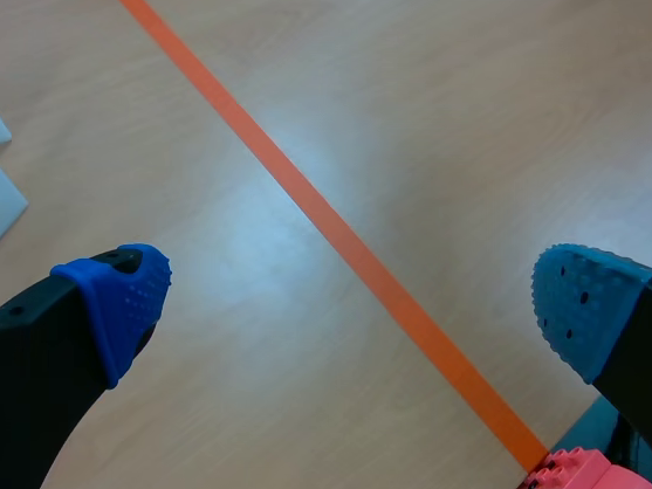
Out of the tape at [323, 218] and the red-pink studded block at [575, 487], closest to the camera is the red-pink studded block.
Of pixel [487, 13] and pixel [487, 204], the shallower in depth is pixel [487, 204].
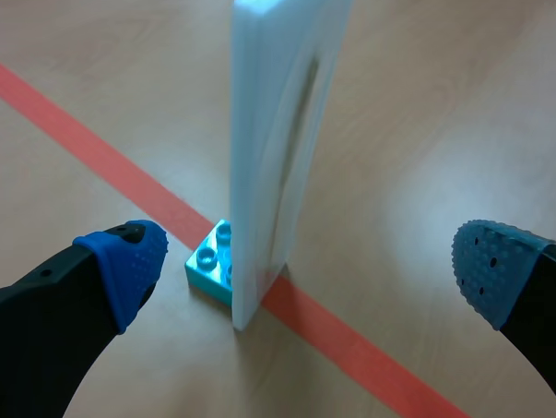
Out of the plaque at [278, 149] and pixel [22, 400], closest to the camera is pixel [22, 400].
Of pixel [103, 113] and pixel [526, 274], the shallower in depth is pixel [526, 274].
